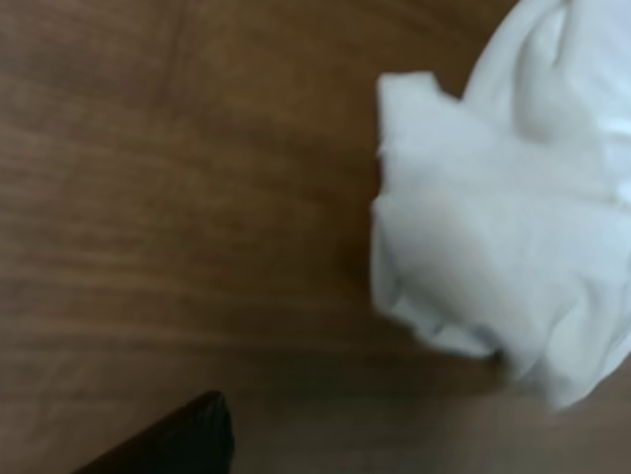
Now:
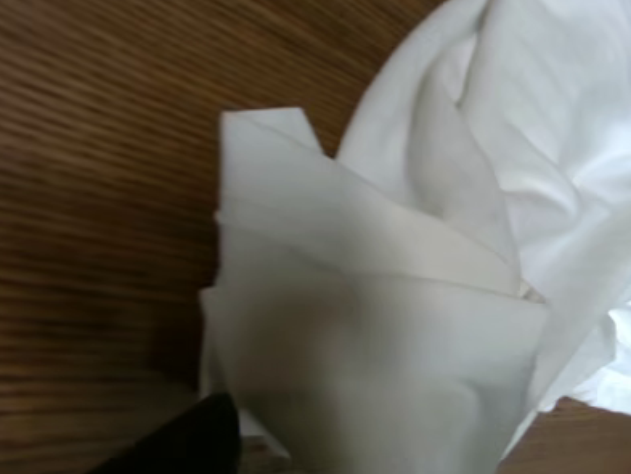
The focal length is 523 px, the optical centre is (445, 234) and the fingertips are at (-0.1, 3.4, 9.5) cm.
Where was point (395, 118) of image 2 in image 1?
[503, 77]
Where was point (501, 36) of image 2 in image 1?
[587, 5]
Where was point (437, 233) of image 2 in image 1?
[543, 156]
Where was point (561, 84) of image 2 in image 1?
out of view
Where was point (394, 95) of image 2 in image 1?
[501, 60]
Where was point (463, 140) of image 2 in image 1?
[560, 88]
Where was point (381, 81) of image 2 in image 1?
[489, 50]
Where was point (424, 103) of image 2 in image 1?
[526, 64]
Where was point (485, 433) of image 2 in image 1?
[595, 321]
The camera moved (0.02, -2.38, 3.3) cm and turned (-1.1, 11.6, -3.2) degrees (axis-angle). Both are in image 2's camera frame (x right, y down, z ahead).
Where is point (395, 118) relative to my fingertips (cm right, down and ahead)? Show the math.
Same point in image 1: (503, 77)
Lens distortion: small
Without the rotation = (503, 77) rotated by (1.1, -11.6, 3.2) degrees = (406, 67)
Shift in y = 67 - 118 = -51 px
Pixels from centre = 67 - 234 = -167 px
Depth = (focal length · move down - pixels from centre · move ahead) / shift = (523 · (-2.38) - (-167) · 3.3) / (-51) = (-1244.74 - (-551.1)) / (-51) = -693.64 / (-51) = 13.6 cm
Right of the camera = (x - centre x) · depth / focal length = (395 - 445) · 13.6 / 523 = -1.3 cm
Down from the camera = (y - centre y) · depth / focal length = (118 - 234) · 13.6 / 523 = -3.0 cm
From the fingertips = (right, down, depth) - fingertips = (-1.3, -3.0, 13.6) - (-0.1, 3.4, 9.5) = (-1.2, -6.4, 4.1) cm
Would closing now pinch that exact spot? no
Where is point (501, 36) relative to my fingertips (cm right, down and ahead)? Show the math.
Same point in image 1: (587, 5)
Lens distortion: small
Without the rotation = (587, 5) rotated by (1.1, -11.6, 3.2) degrees = (491, 7)
Shift in y = 7 - 36 = -29 px
Pixels from centre = 7 - 234 = -227 px
Depth = (focal length · move down - pixels from centre · move ahead) / shift = (523 · (-2.38) - (-227) · 3.3) / (-29) = (-1244.74 - (-749.1)) / (-29) = -495.64 / (-29) = 17.1 cm
Right of the camera = (x - centre x) · depth / focal length = (501 - 445) · 17.1 / 523 = 1.8 cm
Down from the camera = (y - centre y) · depth / focal length = (36 - 234) · 17.1 / 523 = -6.5 cm
From the fingertips = (right, down, depth) - fingertips = (1.8, -6.5, 17.1) - (-0.1, 3.4, 9.5) = (1.9, -9.9, 7.6) cm
Would closing now pinch that exact spot? no
